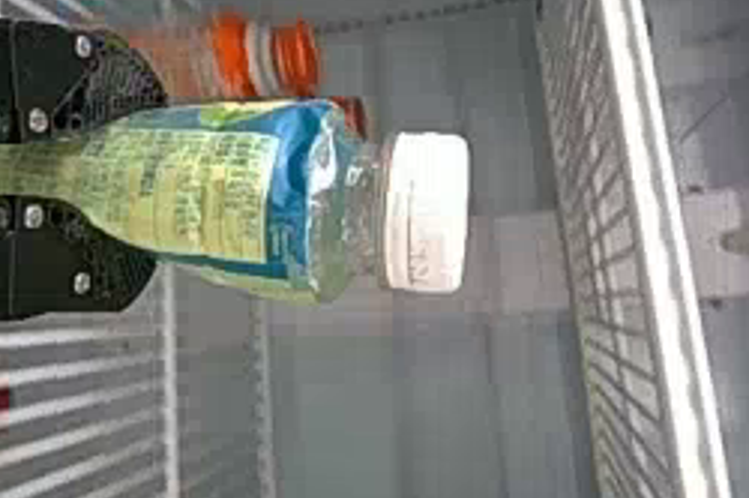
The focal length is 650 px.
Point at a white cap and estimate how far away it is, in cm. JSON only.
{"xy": [429, 163], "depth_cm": 15.1}
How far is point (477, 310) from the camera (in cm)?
55.1
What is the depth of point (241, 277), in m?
0.160
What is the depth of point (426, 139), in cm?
15.7
